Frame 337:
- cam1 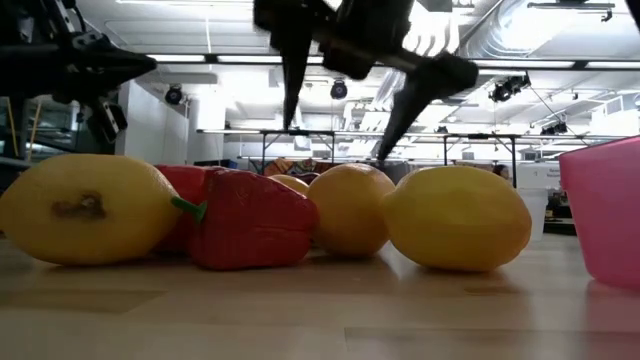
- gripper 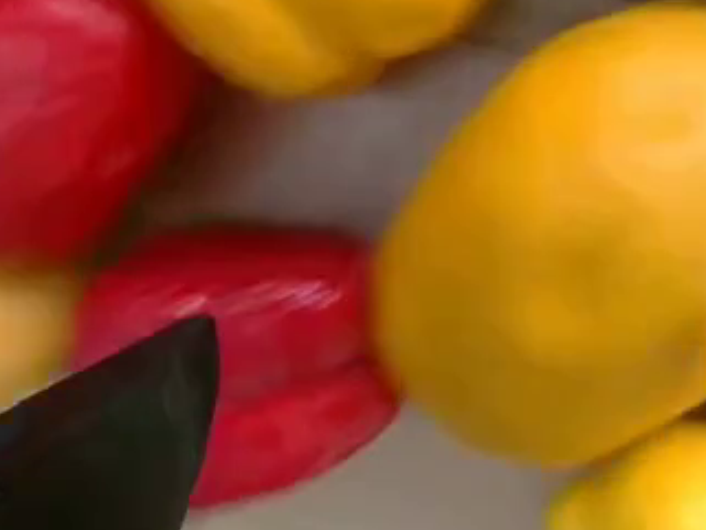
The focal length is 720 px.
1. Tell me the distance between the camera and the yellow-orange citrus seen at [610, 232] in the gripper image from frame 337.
Approx. 10.8 cm.
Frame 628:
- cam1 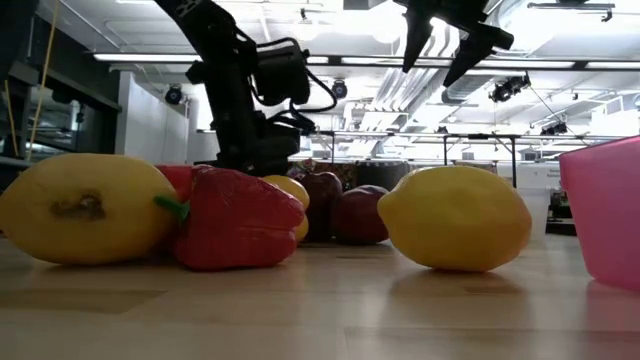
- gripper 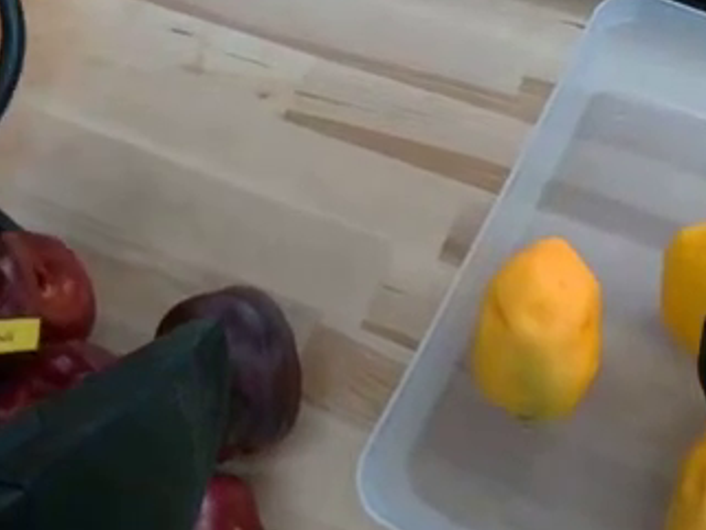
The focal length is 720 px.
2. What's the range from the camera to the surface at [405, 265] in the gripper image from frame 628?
Approx. 36.3 cm.
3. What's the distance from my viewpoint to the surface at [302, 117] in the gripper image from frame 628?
Approx. 39.9 cm.
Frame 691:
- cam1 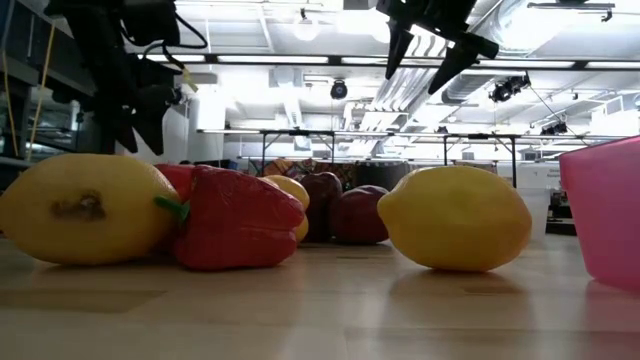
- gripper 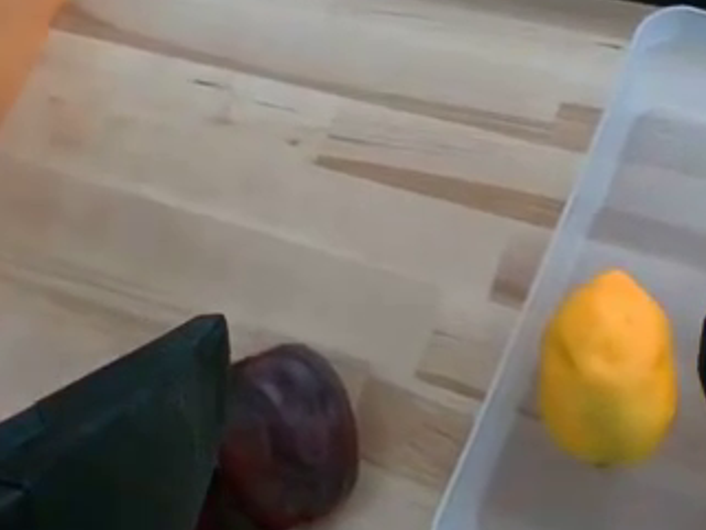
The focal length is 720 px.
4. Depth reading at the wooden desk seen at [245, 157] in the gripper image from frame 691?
Approx. 40.1 cm.
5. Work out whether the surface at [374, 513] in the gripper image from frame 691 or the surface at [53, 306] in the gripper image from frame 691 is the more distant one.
The surface at [53, 306] in the gripper image from frame 691.
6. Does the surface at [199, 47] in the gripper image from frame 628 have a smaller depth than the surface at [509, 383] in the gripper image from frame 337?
No.
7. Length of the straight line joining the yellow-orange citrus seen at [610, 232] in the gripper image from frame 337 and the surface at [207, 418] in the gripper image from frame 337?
Approx. 6.6 cm.
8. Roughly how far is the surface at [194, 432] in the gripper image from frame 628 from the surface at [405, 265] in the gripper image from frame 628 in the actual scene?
Approx. 27.5 cm.
